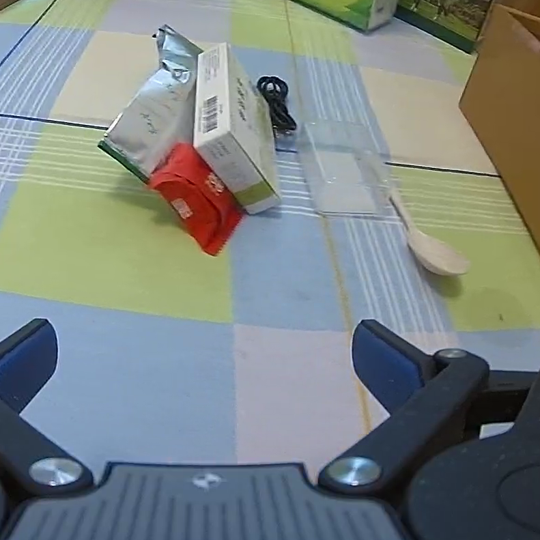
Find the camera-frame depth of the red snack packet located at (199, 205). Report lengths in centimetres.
31.6 cm from the camera.
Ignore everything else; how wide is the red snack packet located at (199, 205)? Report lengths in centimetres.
Maybe 3.6 cm.
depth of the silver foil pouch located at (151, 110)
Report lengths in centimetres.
I'd say 33.9 cm.
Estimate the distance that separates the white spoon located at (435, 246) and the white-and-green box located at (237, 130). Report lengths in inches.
About 6.5 in.
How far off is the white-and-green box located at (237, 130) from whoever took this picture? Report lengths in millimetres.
Somewhere near 317 mm.
